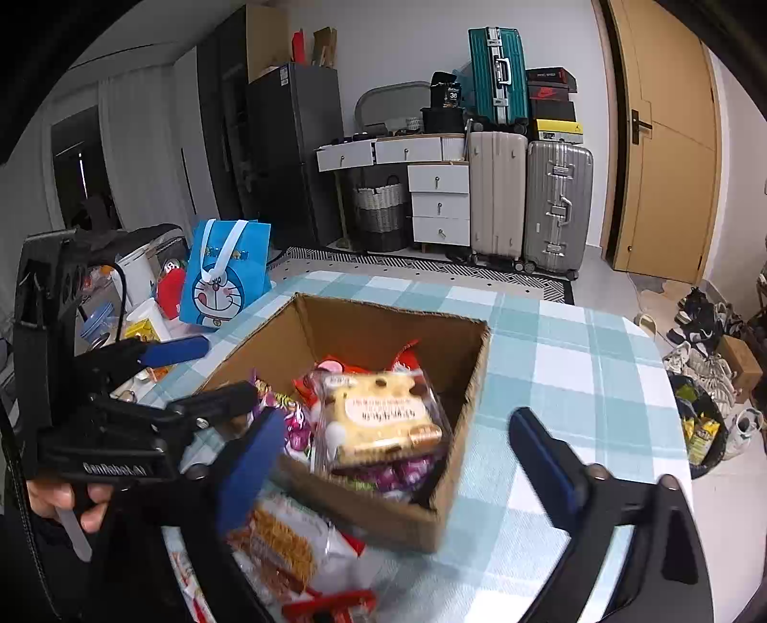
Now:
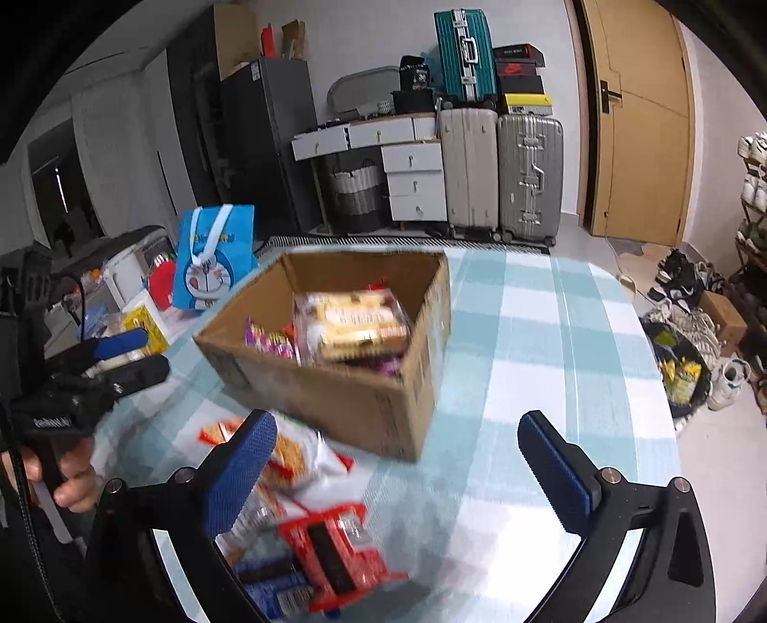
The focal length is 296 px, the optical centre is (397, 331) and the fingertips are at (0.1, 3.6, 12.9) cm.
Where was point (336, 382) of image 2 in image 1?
[356, 498]
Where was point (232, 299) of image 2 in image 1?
[237, 348]
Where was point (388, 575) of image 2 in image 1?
out of view
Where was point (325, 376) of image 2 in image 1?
[344, 491]
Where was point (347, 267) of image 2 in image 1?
[372, 324]
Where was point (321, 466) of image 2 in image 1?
[331, 553]
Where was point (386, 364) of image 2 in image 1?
[413, 465]
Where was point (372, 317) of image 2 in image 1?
[401, 411]
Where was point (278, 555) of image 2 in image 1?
out of view
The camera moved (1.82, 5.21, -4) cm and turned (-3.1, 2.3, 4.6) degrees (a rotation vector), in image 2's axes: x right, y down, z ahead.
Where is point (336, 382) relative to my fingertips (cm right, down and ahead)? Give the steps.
Match in image 1: (356, 498)
Lens distortion: too large to triangulate
Estimated depth: about 18.8 cm
Right of the camera = (x - centre x) * depth / focal length = (336 - 397) * 18.8 / 296 = -3.9 cm
Down from the camera = (y - centre y) * depth / focal length = (382 - 331) * 18.8 / 296 = 3.2 cm
Offset = (right, down, depth) - fingertips = (-3.9, 3.2, 18.8) - (0.1, 3.6, 12.9) = (-4.0, -0.4, 5.9) cm
Would closing now pinch that exact spot? no
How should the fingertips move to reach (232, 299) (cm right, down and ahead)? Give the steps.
Match in image 1: (237, 348)
Lens distortion: too large to triangulate
Estimated depth: about 28.8 cm
Right of the camera: about -18.2 cm
Down from the camera: about -3.5 cm
Offset = (right, down, depth) - fingertips = (-18.2, -3.5, 28.8) - (0.1, 3.6, 12.9) = (-18.3, -7.1, 15.9) cm
Would closing now pinch that exact spot? no
